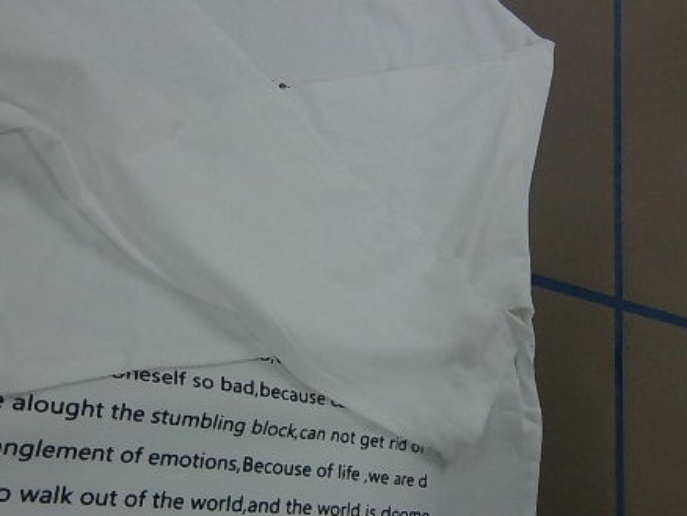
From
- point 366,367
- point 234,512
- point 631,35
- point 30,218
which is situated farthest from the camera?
point 631,35

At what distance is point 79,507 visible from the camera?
1.245 ft

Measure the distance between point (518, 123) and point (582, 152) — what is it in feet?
0.278

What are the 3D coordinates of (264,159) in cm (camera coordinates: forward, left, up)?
(47.6, 5.1, 6.4)

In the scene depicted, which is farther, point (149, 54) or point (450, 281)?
point (450, 281)

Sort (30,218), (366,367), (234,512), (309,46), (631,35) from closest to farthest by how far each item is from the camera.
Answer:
(30,218)
(234,512)
(366,367)
(309,46)
(631,35)

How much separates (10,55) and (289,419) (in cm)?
26.1

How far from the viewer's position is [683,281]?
0.708 meters

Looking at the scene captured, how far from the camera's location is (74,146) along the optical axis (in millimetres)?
412

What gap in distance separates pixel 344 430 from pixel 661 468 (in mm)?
336

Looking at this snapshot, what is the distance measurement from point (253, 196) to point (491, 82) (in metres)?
0.255

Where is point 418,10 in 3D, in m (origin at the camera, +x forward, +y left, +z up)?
(0.582, -0.059, 0.196)

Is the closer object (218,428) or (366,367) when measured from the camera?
(218,428)

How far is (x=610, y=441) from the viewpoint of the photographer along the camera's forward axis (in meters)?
0.608

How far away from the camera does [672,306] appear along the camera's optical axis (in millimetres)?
691

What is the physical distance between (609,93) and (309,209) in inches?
14.70

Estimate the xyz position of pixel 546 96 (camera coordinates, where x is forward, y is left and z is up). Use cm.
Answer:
(64.5, -18.0, 14.3)

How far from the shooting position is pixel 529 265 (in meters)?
0.595

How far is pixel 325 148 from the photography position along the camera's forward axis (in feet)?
1.653

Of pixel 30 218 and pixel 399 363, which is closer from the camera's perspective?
pixel 30 218

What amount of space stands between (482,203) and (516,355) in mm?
122

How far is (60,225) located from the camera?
1.313 feet

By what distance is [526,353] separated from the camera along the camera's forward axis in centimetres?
56.6
